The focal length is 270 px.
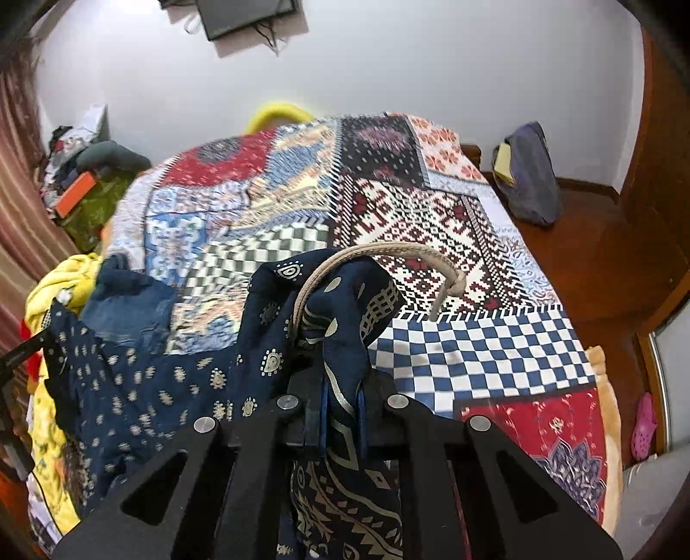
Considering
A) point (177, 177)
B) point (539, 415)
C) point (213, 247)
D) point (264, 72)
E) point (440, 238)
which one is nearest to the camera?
point (539, 415)

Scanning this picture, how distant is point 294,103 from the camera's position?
98.1 centimetres

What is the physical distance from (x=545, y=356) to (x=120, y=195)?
1.816 meters

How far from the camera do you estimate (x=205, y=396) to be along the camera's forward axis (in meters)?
0.165

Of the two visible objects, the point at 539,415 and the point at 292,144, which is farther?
the point at 292,144

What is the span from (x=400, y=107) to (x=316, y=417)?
4.102 feet

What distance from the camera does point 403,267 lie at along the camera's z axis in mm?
307

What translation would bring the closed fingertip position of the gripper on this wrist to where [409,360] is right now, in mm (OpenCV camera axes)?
(60, 26, 80)

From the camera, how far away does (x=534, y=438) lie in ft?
0.438

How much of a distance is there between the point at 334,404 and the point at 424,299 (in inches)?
8.25

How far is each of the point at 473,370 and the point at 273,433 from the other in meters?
0.176

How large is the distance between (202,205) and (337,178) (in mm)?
255

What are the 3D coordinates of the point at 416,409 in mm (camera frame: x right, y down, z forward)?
(24, 38, 72)

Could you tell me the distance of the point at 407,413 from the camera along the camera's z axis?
71 millimetres

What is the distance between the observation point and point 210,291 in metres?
0.308

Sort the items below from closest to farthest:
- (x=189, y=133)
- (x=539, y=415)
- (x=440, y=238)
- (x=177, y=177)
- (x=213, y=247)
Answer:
(x=539, y=415) → (x=440, y=238) → (x=213, y=247) → (x=177, y=177) → (x=189, y=133)

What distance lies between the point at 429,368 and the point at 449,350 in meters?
0.029

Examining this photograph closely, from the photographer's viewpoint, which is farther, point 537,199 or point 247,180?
point 537,199

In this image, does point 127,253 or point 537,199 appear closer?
point 127,253

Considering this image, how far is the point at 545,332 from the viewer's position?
20.2 cm

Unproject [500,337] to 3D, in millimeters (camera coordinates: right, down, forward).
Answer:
(154, 50, 212)

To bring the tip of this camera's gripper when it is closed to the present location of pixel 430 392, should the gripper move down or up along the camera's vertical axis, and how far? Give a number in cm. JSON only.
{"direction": "down", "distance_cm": 4.2}

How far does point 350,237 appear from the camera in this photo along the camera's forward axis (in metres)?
0.331

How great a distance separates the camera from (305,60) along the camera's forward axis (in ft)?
2.679

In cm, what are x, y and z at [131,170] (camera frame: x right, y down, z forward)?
(-120.5, -67.1, 111.7)

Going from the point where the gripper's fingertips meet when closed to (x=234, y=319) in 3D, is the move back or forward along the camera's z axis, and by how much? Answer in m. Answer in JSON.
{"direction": "forward", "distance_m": 0.105}

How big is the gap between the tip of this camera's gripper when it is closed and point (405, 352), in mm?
108
